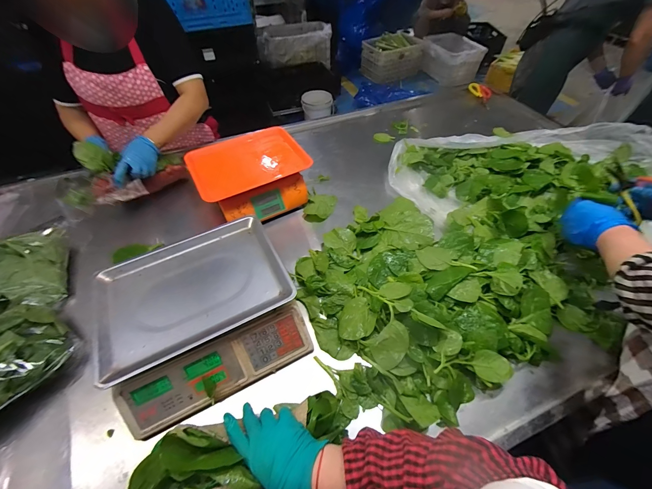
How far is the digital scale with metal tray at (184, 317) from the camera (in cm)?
56.7
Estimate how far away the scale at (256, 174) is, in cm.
79.2
